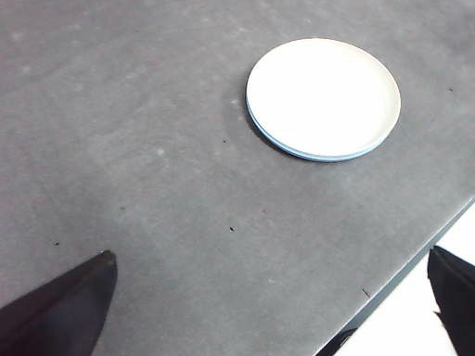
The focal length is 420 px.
The real-world width of the white plate at column 324, row 100 is close to 20.7 cm.
